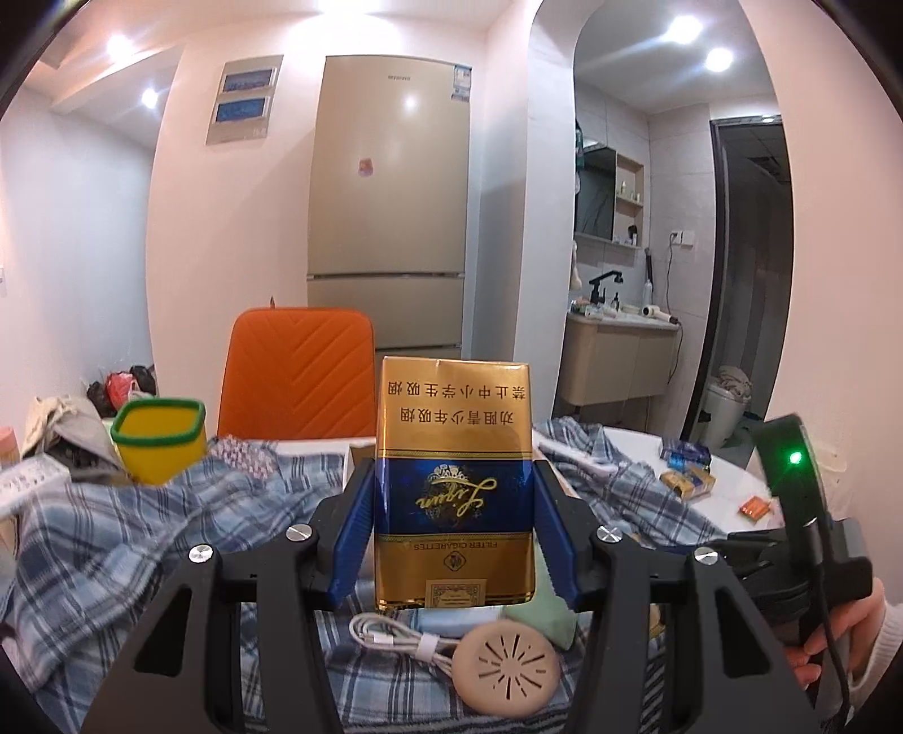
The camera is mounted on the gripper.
Planning a pinch grasp on the gold-and-blue pack: how wide is it?
Options: 3.0 centimetres | 1.8 centimetres | 5.1 centimetres
5.1 centimetres
